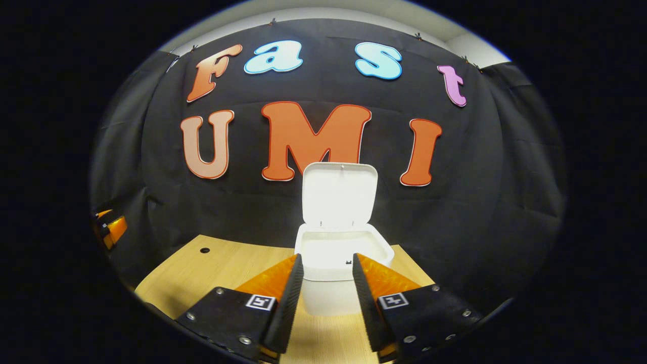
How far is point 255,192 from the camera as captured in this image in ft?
1.822

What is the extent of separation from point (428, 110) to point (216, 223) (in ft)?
3.382

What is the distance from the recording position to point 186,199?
529 mm

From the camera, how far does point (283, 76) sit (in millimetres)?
413

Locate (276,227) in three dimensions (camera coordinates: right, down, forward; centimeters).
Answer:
(-19.1, 18.6, 61.5)

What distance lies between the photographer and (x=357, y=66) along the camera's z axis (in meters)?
0.408

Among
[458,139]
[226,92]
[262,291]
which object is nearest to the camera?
[262,291]

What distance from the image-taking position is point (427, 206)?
2.017 feet

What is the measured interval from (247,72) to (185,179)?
54.9cm

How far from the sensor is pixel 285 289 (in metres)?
0.087

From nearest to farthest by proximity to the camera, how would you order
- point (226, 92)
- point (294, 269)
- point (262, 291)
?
1. point (262, 291)
2. point (294, 269)
3. point (226, 92)

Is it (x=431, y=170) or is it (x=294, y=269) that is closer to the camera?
(x=294, y=269)

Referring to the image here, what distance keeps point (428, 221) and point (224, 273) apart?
91.9 centimetres

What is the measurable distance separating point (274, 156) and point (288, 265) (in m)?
0.446

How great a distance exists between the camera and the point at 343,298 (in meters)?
0.254

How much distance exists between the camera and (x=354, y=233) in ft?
1.372

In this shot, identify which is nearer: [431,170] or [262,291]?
[262,291]

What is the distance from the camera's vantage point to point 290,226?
61.6 cm

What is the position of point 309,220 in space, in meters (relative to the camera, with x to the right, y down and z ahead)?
(-0.039, 0.101, 0.420)

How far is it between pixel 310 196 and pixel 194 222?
62.1 cm

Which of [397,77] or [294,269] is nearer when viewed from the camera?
[294,269]

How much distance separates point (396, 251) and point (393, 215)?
0.248 metres

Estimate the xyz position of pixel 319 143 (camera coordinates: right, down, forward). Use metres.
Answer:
(-0.014, -0.156, 0.499)
